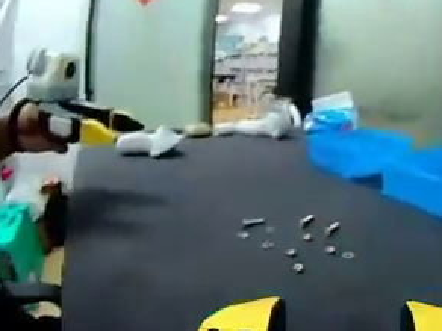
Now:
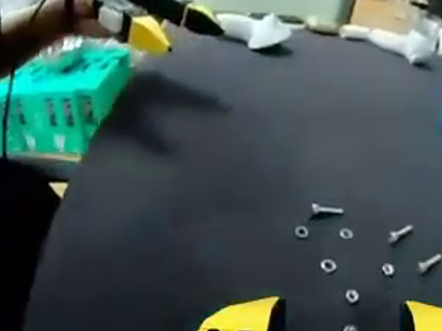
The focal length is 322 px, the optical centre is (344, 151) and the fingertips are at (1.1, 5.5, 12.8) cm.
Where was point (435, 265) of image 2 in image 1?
[336, 229]
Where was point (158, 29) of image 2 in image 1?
[103, 127]
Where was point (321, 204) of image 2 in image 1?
[248, 219]
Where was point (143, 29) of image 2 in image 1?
[91, 129]
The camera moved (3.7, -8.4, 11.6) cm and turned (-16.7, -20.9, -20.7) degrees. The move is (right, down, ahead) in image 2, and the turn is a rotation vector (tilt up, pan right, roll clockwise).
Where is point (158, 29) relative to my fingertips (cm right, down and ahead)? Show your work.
Match in image 1: (103, 127)
Lens distortion: too large to triangulate
Depth by eye ≈ 23.1 cm
Right of the camera ≈ -16.3 cm
Down from the camera ≈ -10.7 cm
Offset = (right, down, depth) - fingertips = (-16.3, -10.7, 23.1) - (1.1, 5.5, 12.8) = (-17.4, -16.2, 10.3) cm
Would closing now pinch that exact spot? no
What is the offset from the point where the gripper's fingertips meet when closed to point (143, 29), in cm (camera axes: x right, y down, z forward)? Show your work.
Match in image 1: (91, 129)
Lens distortion: too large to triangulate
Depth by eye ≈ 22.3 cm
Right of the camera ≈ -17.5 cm
Down from the camera ≈ -10.6 cm
Offset = (right, down, depth) - fingertips = (-17.5, -10.6, 22.3) - (1.1, 5.5, 12.8) = (-18.6, -16.1, 9.5) cm
Would closing now pinch that exact spot? no
